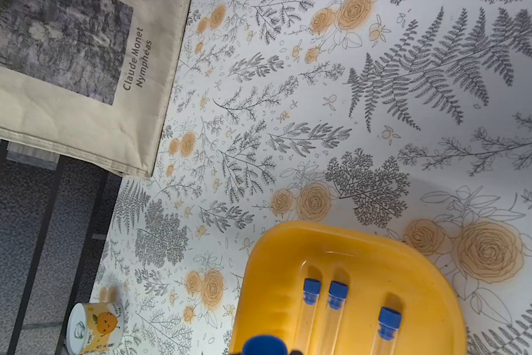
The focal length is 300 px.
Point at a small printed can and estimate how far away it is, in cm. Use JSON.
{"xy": [95, 321], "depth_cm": 48.0}
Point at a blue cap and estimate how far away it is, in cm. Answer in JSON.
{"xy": [389, 316], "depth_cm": 22.7}
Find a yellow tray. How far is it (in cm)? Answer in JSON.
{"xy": [389, 277], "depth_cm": 24.5}
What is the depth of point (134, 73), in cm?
52.1
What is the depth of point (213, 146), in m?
0.438
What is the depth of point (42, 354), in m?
0.638
